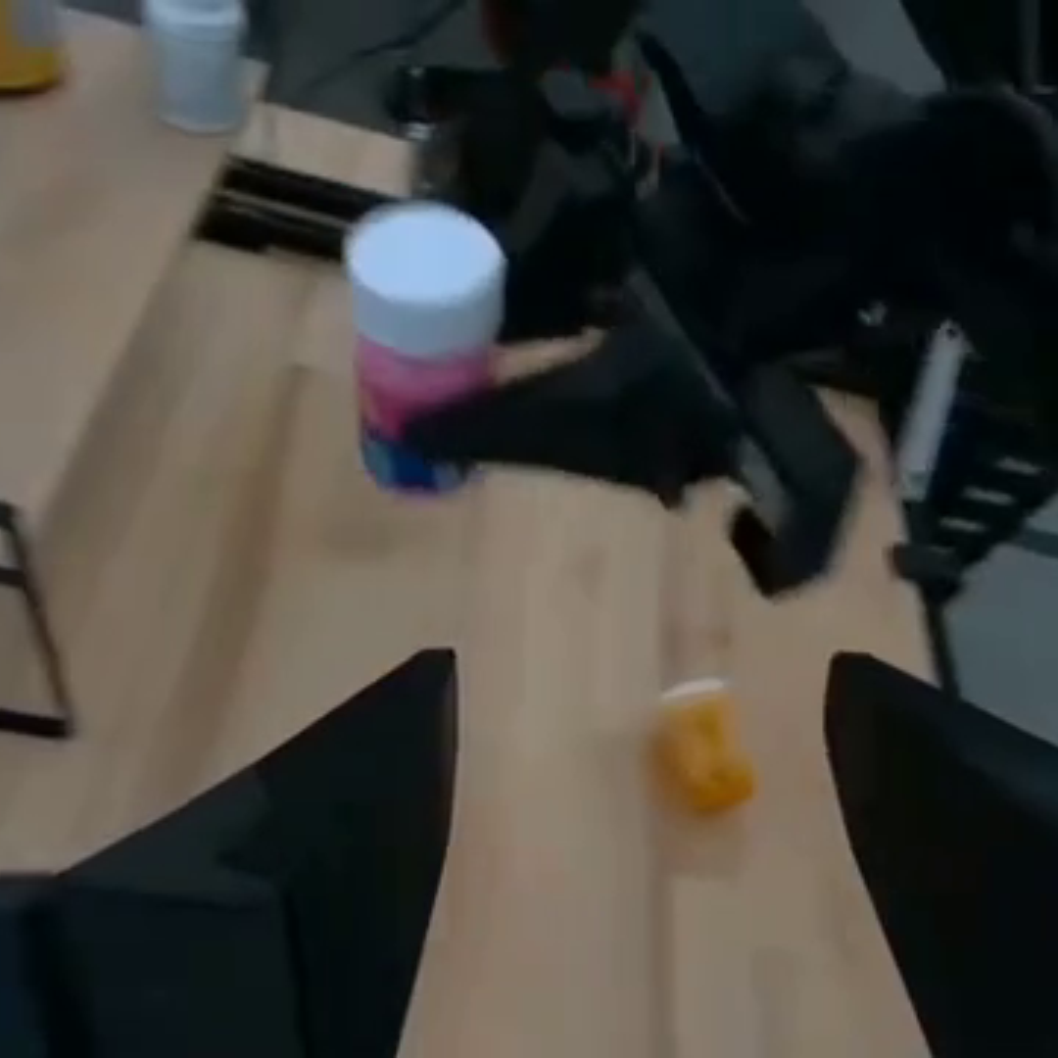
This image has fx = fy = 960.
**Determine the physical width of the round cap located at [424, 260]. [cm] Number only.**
3.8

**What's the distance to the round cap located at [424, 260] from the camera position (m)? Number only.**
0.236

